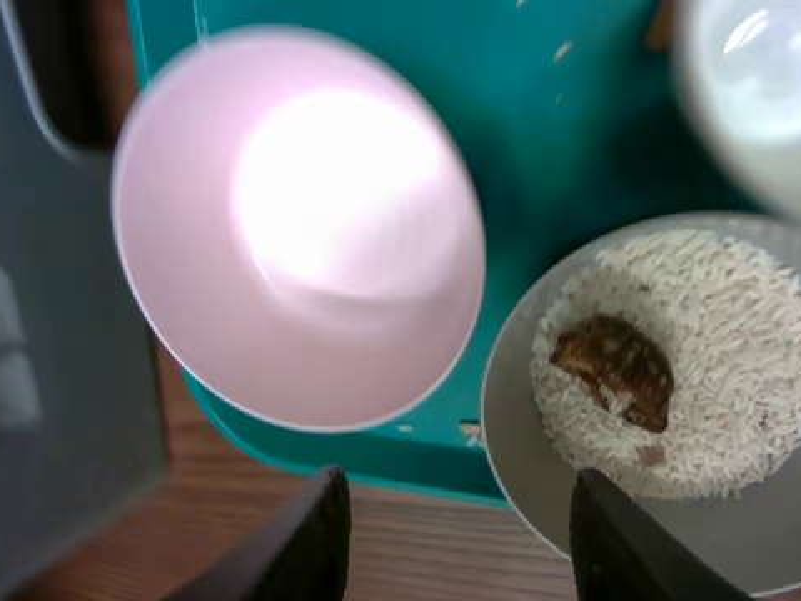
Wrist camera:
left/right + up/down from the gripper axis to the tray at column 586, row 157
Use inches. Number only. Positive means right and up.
1.6, 1.5
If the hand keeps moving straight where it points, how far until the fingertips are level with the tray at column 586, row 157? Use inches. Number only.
4.3
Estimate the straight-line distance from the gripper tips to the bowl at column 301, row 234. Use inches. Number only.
5.5
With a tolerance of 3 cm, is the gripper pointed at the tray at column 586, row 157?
No.
